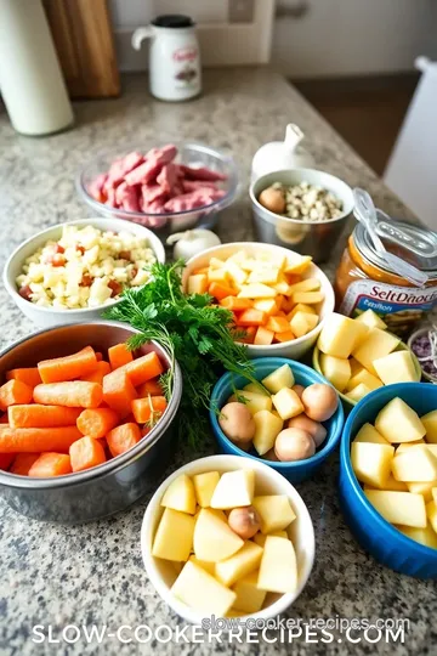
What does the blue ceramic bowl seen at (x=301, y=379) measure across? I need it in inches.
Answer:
4.6
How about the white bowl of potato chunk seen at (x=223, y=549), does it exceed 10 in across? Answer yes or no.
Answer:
no
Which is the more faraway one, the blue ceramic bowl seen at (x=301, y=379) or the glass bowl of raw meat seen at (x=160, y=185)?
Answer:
glass bowl of raw meat
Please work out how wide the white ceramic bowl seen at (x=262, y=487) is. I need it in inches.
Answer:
5.1
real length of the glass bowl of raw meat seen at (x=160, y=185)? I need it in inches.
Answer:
7.8
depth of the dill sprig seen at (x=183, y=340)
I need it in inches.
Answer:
22.0
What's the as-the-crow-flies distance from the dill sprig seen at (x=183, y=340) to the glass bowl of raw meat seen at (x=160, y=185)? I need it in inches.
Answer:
10.1
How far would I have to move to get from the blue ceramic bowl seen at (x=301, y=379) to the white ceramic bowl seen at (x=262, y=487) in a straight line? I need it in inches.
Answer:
4.7
